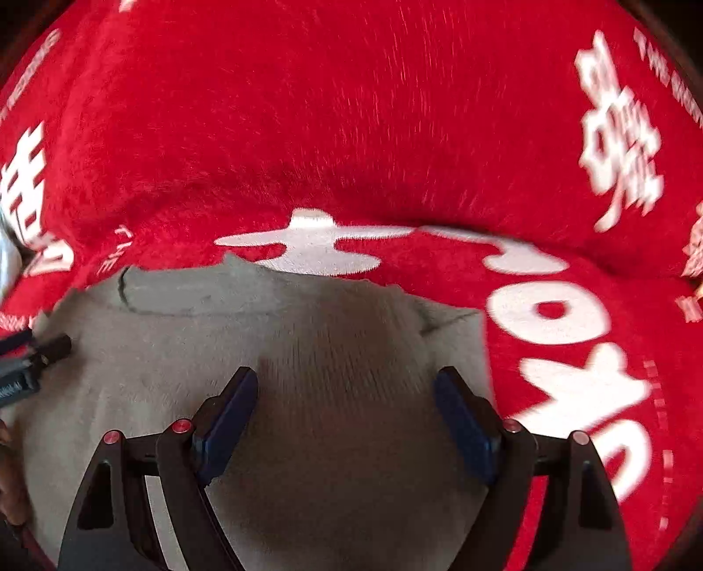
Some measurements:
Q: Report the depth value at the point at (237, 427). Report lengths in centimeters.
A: 8.8
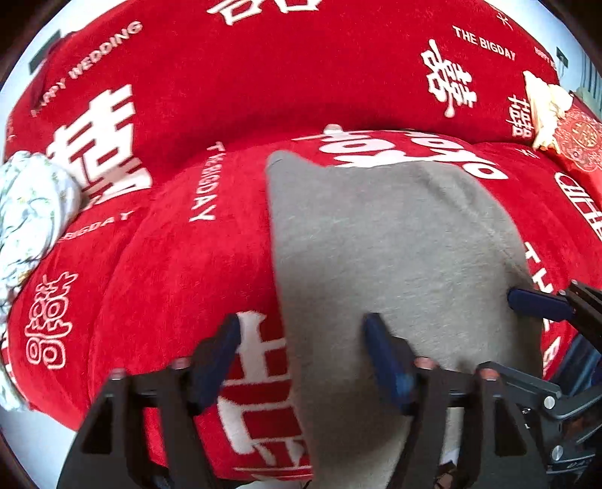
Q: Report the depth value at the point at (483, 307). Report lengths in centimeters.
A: 11.7
